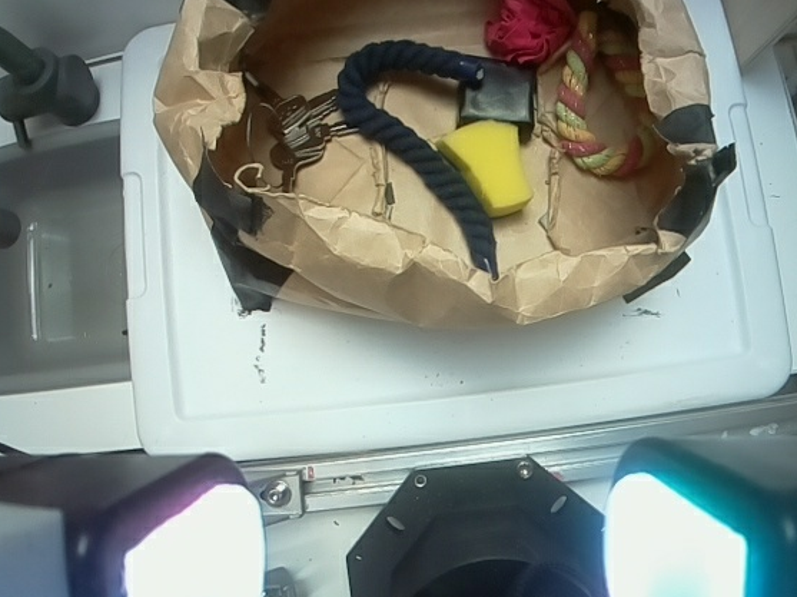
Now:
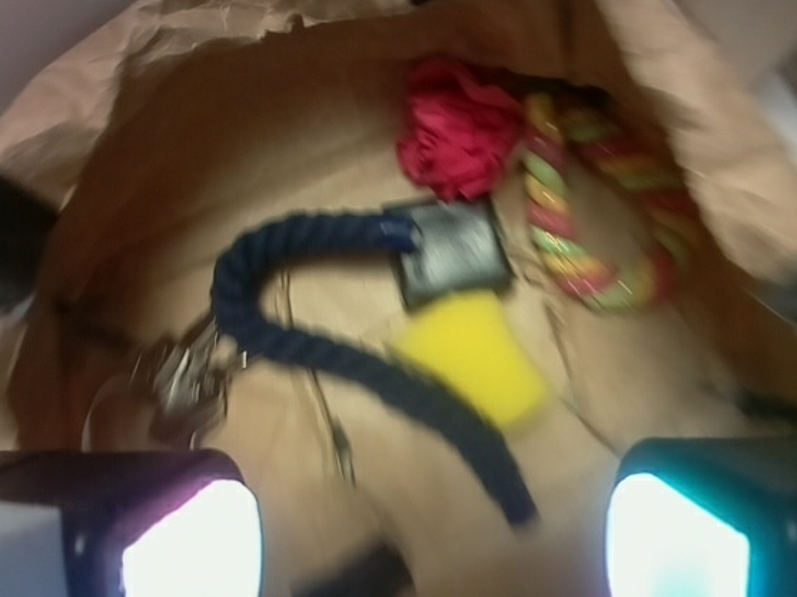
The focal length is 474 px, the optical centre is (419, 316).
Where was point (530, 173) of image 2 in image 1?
[567, 65]
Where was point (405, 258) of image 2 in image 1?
[468, 90]
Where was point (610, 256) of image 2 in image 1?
[602, 138]
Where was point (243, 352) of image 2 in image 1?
[345, 125]
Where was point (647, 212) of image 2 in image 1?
[636, 116]
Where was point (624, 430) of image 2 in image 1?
[573, 249]
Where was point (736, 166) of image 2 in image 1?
[668, 54]
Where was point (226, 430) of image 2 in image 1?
[319, 167]
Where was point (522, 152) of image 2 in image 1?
[567, 49]
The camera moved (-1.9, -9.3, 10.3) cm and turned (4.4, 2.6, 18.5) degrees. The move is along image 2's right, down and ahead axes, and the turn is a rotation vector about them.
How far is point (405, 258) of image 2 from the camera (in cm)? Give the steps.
In image 1: (468, 90)
Lens distortion: small
With the camera's turn undone = (468, 90) rotated by (-4.4, -2.6, -18.5) degrees = (379, 132)
Shift in y = 132 - 258 = -126 px
Pixels from centre = 132 - 316 = -184 px
Depth = (focal length * move down - pixels from centre * move ahead) / shift = (474 * (-9.3) - (-184) * 10.3) / (-126) = (-4408.2 - (-1895.2)) / (-126) = -2513 / (-126) = 19.9 cm
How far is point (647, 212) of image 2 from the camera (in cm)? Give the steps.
In image 1: (636, 116)
Lens distortion: small
With the camera's turn undone = (636, 116) rotated by (-4.4, -2.6, -18.5) degrees = (539, 108)
Shift in x = 539 - 647 = -108 px
Pixels from centre = 539 - 419 = 120 px
Depth = (focal length * move right - pixels from centre * move ahead) / shift = (474 * (-1.9) - 120 * 10.3) / (-108) = (-900.6 - 1236) / (-108) = -2136.6 / (-108) = 19.8 cm
